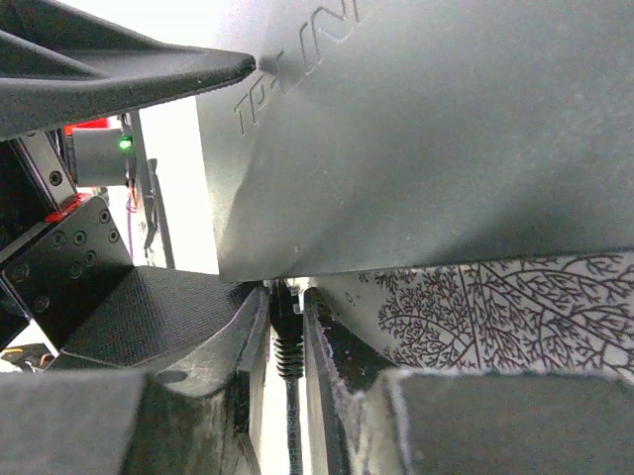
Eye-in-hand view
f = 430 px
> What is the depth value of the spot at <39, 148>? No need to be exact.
The camera is 6 inches from the spot at <39, 148>.
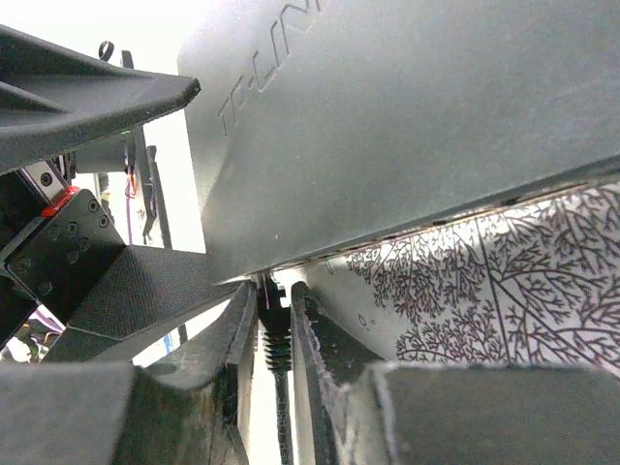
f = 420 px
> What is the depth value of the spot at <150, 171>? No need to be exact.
The camera is 16 inches from the spot at <150, 171>.
